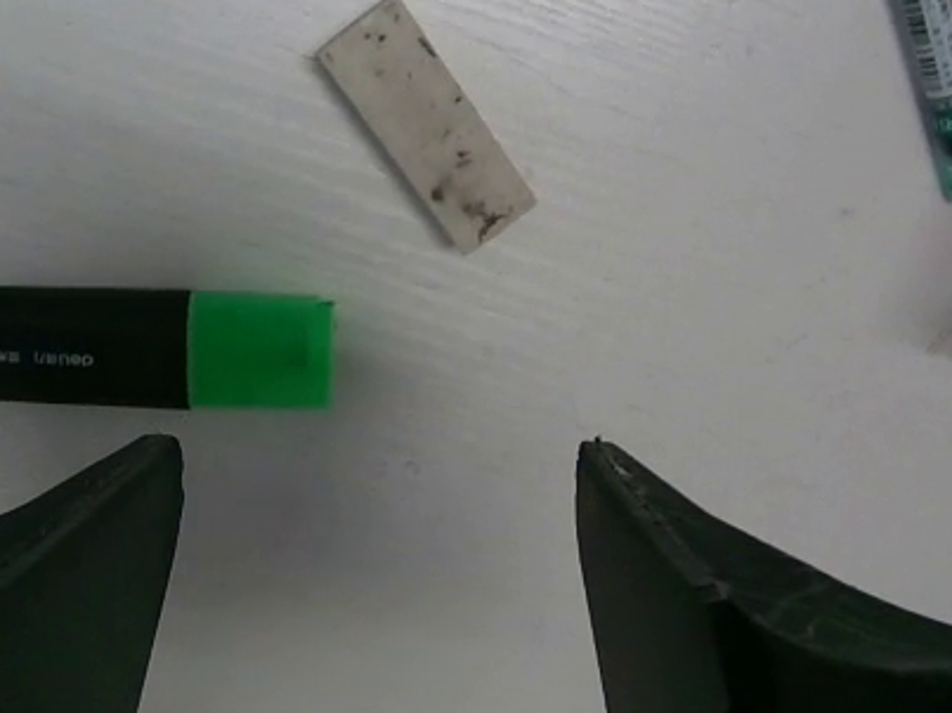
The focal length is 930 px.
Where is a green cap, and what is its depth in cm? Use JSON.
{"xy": [261, 348], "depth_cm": 20.5}
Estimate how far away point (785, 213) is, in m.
0.23
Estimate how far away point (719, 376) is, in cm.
23.9
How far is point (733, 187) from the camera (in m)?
0.22
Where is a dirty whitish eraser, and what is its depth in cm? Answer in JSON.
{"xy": [386, 64], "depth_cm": 19.0}
